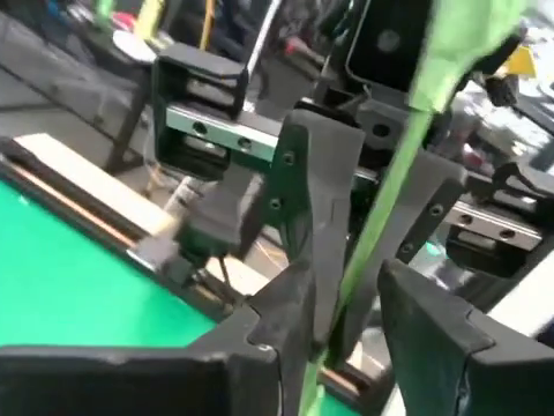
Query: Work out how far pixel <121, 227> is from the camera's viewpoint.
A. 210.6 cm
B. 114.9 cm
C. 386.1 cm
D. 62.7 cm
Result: D
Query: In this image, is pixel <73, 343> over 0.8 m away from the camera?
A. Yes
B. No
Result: B
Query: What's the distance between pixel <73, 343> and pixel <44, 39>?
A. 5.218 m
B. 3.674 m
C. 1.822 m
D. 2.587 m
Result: B
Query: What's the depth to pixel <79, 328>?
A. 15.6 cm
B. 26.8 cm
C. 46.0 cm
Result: C
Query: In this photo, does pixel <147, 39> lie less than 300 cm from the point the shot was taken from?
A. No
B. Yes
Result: B
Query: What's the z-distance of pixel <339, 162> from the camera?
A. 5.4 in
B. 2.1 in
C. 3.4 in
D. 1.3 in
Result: A
